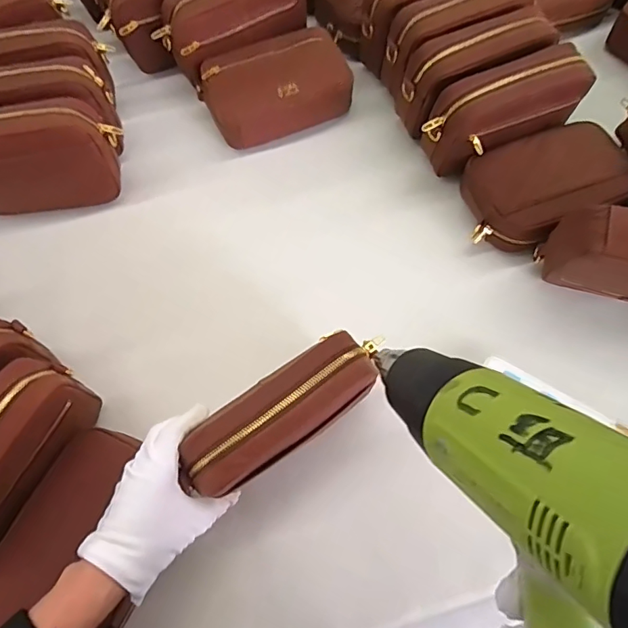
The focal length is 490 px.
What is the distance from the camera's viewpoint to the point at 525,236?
552 mm

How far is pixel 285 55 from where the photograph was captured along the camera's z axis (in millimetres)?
648

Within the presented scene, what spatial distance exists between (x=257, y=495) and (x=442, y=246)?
35.9cm

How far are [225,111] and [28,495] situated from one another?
486 millimetres

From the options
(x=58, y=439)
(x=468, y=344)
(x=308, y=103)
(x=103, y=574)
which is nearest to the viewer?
(x=103, y=574)

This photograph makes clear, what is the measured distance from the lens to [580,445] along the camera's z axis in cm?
20.5

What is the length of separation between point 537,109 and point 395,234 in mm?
209

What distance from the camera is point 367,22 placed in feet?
2.056

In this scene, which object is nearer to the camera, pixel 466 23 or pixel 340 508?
pixel 340 508

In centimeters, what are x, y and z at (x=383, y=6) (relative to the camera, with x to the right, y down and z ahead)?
(8.6, -38.2, 60.4)

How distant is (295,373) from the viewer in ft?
1.410

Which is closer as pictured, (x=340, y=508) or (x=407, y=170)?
(x=340, y=508)

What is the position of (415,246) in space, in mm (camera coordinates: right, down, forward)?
(126, -83, 603)

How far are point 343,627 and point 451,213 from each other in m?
0.473

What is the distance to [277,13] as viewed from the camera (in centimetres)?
64.4

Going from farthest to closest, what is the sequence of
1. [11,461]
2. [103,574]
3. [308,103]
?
[308,103]
[11,461]
[103,574]

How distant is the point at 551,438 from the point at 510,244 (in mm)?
409

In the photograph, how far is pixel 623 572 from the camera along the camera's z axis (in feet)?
0.542

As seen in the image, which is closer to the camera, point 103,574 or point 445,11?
point 103,574

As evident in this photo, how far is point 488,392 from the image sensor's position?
10.37 inches

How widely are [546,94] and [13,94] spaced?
0.600 m

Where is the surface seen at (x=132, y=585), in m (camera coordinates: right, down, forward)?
(-0.139, 0.208, 0.372)

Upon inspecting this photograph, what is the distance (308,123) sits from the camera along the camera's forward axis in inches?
25.95
